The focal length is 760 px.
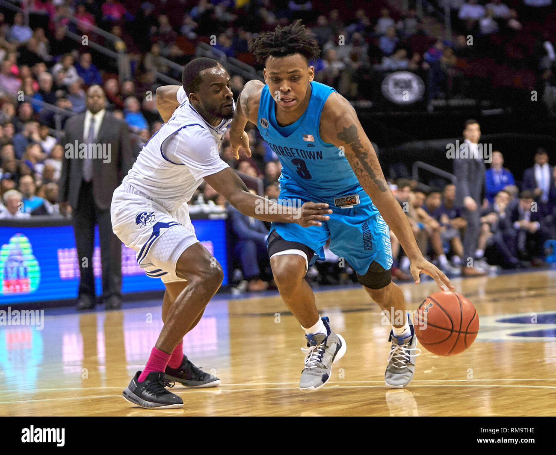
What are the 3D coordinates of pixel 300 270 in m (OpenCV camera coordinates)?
(0.12, 0.24, 4.15)

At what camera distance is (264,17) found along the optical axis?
1747 cm

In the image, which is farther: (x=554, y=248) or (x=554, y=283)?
(x=554, y=248)

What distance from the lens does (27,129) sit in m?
11.4

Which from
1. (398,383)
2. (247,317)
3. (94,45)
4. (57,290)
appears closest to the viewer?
(398,383)

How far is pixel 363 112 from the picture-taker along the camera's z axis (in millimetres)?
16484

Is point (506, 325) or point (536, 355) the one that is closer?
point (536, 355)

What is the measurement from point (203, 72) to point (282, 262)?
111 cm

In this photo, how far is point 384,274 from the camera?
14.5 ft

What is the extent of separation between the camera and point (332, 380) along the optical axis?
4430mm

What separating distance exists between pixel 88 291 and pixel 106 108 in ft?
15.4

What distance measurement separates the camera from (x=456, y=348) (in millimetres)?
4121

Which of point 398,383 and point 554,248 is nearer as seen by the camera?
point 398,383

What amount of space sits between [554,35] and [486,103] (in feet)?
10.9

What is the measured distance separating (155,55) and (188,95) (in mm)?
10856

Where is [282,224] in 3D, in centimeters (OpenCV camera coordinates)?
(3, -1, 438)

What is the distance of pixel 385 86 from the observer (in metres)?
16.2

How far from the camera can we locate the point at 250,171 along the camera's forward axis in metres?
11.8

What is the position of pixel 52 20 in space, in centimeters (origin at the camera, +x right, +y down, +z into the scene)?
(-435, -399, 1460)

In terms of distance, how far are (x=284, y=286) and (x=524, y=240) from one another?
10.9 m

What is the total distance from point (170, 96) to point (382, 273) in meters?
1.68

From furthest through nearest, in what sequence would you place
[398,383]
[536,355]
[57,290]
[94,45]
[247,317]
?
1. [94,45]
2. [57,290]
3. [247,317]
4. [536,355]
5. [398,383]

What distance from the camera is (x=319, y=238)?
4375 millimetres
